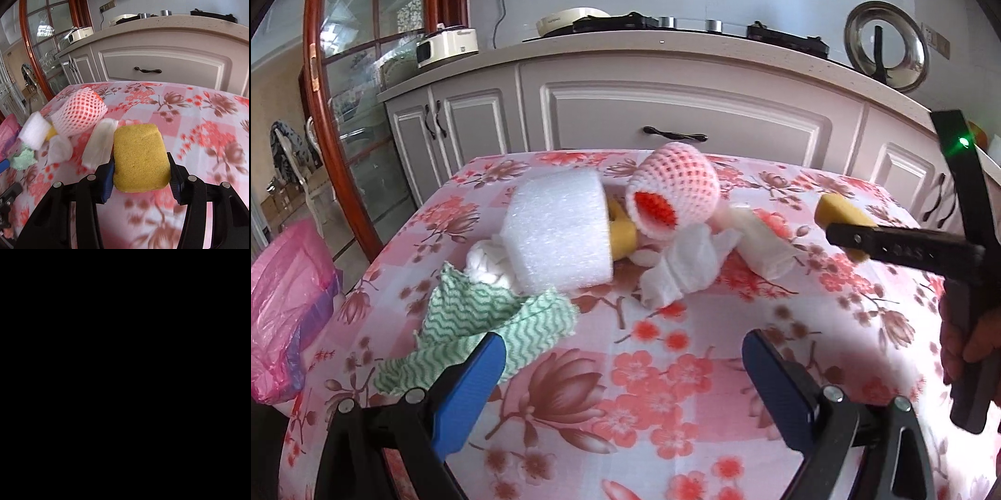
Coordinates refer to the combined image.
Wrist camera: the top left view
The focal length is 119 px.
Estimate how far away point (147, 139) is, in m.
0.114
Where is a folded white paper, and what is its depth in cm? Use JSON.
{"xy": [99, 143], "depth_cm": 16.6}
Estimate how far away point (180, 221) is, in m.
0.098
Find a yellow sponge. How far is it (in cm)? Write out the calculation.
Pixel: (140, 157)
Edge pixels: (114, 159), (167, 157)
Size in the image = sqrt((167 - 114)^2 + (159 - 157)^2) = 53 px
Real size ≈ 4.8 cm
Depth = focal length * real size / size in the image = 119 * 4.8 / 53 = 10.8 cm
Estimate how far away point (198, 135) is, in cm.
17.9
